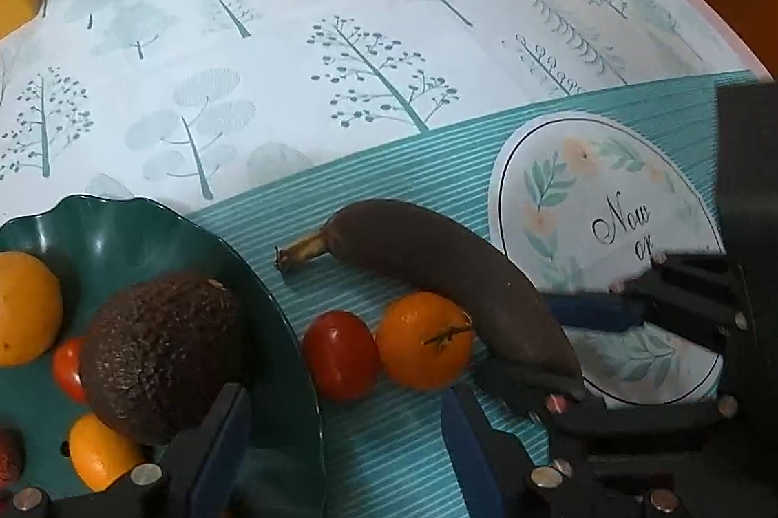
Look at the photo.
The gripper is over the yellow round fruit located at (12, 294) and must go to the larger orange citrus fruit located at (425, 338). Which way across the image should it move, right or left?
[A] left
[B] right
[B]

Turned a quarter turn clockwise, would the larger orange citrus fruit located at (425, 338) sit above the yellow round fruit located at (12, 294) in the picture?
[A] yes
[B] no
[B]

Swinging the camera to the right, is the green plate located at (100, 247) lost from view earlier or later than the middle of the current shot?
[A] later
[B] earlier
[B]

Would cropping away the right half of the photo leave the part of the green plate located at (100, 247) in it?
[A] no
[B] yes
[B]

